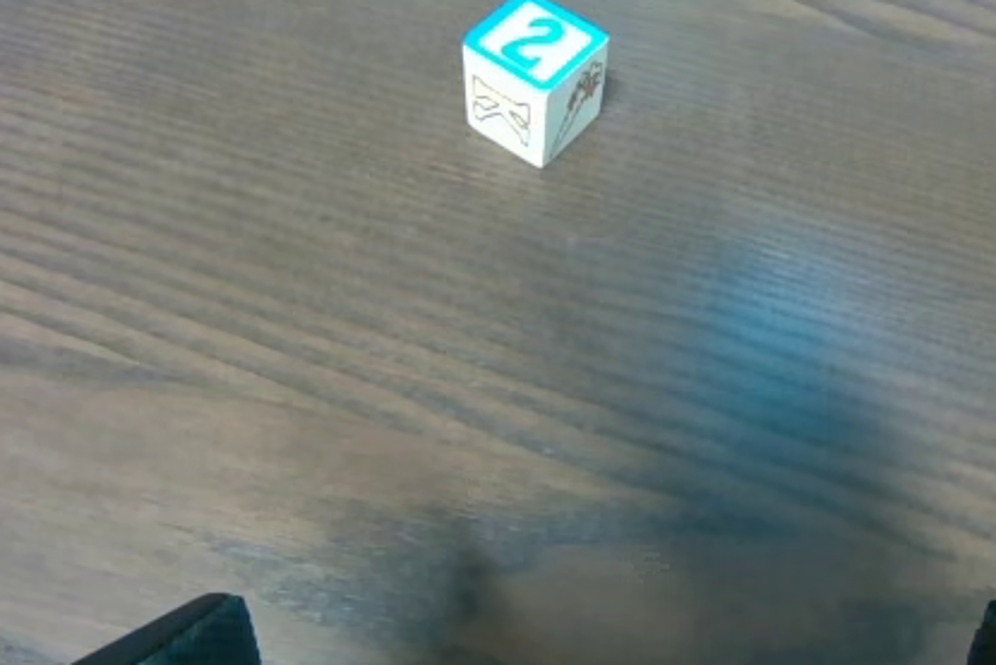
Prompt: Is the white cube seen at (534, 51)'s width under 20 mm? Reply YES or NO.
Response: NO

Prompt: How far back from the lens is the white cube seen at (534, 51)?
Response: approx. 206 mm

